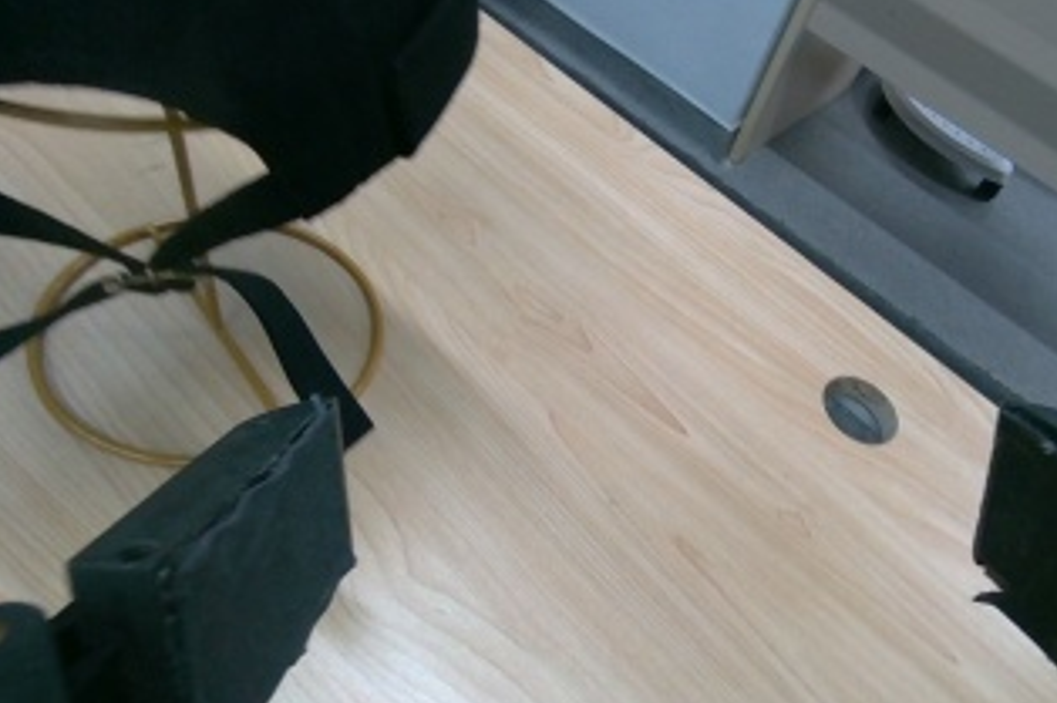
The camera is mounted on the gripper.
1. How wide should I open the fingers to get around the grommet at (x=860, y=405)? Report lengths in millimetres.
My estimate is 50 millimetres.
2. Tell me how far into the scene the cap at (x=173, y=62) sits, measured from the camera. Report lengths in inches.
Roughly 7.2 inches from the viewpoint.
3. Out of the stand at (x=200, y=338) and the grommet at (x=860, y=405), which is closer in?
Looks like the stand.
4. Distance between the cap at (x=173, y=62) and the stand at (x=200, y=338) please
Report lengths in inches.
Looks like 8.2 inches.
